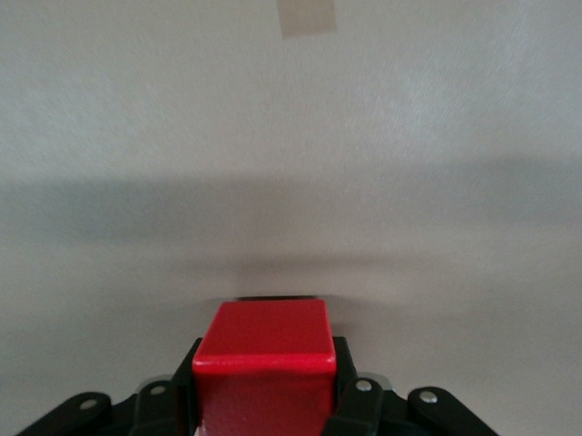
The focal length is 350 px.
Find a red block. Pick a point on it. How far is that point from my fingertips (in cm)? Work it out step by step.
Where the fingertips would meet: at (271, 355), depth: about 16.4 cm
Red block: at (264, 363), depth: about 12.1 cm
Ahead = object depth - fingertip depth = 12.1 - 16.4 = -4.3 cm
Right of the fingertips: about 0.0 cm
Down from the fingertips: about -1.3 cm
Straight-line distance = sqrt(ahead^2 + right^2 + down^2) = sqrt((-4.3)^2 + 0.0^2 + (-1.3)^2) = 4.5 cm
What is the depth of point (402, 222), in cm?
16.3
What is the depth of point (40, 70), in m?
0.15
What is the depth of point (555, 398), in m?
0.18
